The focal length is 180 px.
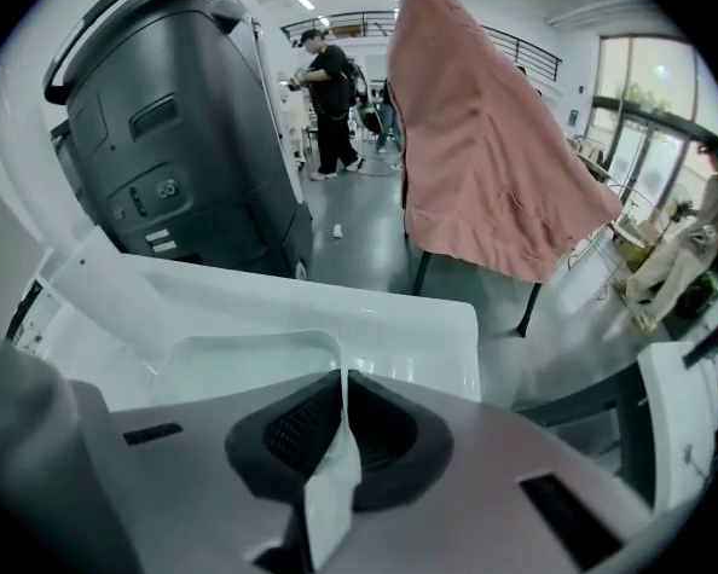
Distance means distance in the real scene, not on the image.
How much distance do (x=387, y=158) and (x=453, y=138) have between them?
2367 mm

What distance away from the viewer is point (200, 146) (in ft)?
0.780

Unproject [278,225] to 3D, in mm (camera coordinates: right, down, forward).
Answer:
(-235, -181, 486)

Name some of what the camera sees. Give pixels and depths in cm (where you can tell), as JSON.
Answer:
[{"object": "dish", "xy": [238, 372]}, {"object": "pink cloth", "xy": [481, 150], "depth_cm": 26.7}, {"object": "dark grey machine", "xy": [180, 126]}]

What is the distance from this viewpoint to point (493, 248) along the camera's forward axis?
0.432m

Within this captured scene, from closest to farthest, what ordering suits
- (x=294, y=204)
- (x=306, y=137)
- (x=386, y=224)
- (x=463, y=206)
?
(x=463, y=206)
(x=294, y=204)
(x=386, y=224)
(x=306, y=137)

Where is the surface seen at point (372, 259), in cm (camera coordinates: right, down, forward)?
(7.6, -14.9, 97.1)

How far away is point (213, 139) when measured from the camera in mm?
246

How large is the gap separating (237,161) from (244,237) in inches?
7.64

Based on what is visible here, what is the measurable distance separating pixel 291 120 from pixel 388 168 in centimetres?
142.4

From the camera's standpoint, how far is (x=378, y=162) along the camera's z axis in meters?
2.074

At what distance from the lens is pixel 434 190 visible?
41.6 centimetres

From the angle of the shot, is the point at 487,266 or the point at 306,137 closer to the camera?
the point at 487,266

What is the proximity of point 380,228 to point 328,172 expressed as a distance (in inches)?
45.06

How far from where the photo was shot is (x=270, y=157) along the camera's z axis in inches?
15.79

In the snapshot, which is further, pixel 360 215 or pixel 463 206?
pixel 360 215

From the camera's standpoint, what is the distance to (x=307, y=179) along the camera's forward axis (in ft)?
5.612

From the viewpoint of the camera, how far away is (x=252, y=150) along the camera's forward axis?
330 mm
